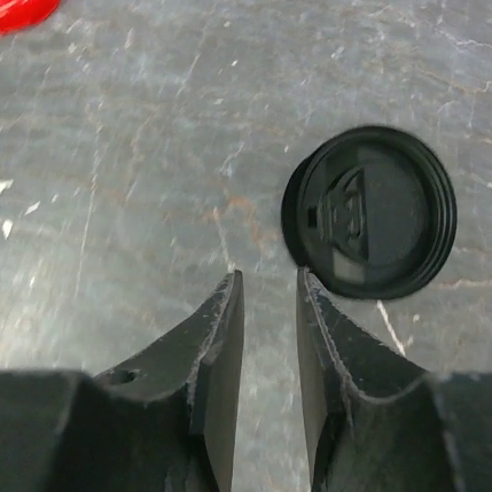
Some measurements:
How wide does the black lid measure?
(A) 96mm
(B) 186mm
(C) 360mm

A

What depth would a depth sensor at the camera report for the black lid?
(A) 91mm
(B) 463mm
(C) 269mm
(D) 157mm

C

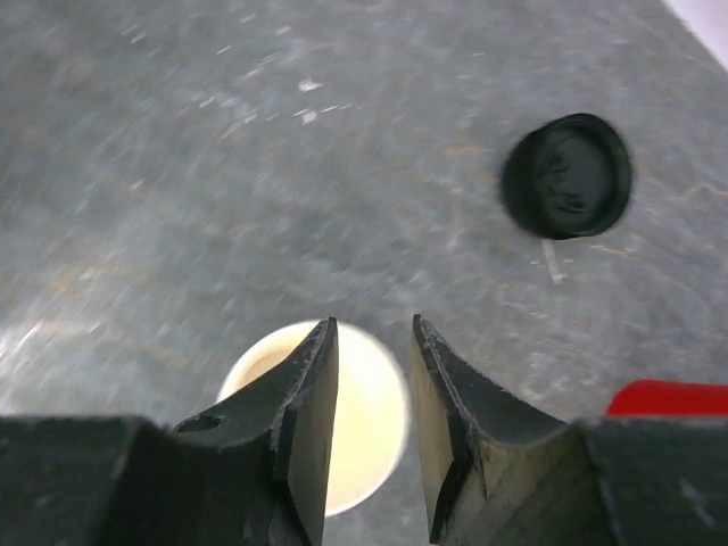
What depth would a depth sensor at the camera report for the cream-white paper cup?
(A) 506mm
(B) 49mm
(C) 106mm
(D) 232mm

D

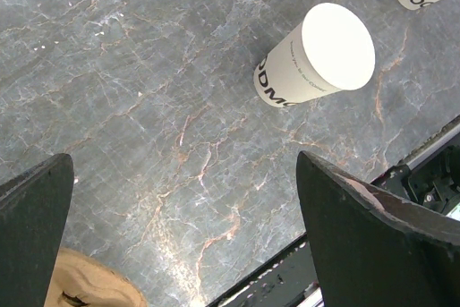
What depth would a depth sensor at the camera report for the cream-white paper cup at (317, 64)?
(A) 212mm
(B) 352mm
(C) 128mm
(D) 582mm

B

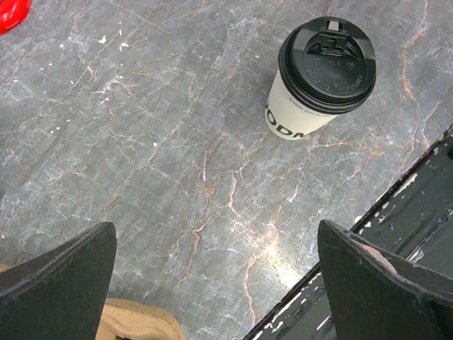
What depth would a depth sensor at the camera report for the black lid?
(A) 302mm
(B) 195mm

A

